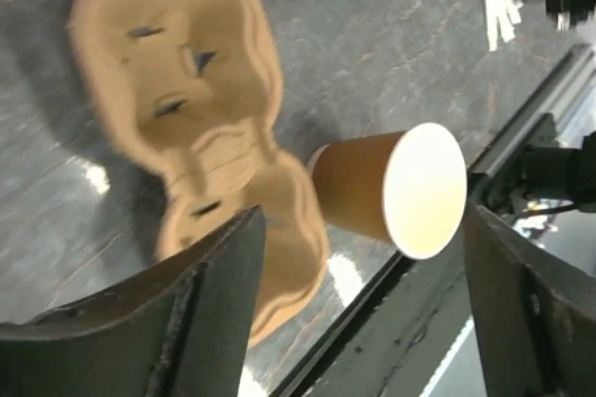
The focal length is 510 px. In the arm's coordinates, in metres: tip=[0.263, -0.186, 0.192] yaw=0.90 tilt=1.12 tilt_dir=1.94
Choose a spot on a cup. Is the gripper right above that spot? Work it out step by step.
Cup: pixel (393, 187)
Spot straight below the gripper: (119, 192)
Error right in the picture ≈ 0.126 m
Error up in the picture ≈ 0.000 m
Picture right, in the arm's axes = (cos(yaw), sin(yaw)) = (cos(0.90), sin(0.90)) = (0.622, 0.783)
Picture up, in the arm's axes = (-sin(yaw), cos(yaw)) = (-0.783, 0.622)
Move = error right × picture right + error up × picture up = 0.126 × (0.622, 0.783) + 0.000 × (-0.783, 0.622) = (0.078, 0.099) m
Goal = tip + move = (0.263, -0.186) + (0.078, 0.099) = (0.341, -0.087) m
Length of the move = √(0.078² + 0.099²) = 0.126 m
Lined up (within 0.02 m)? 0.126 ≥ 0.02, so no
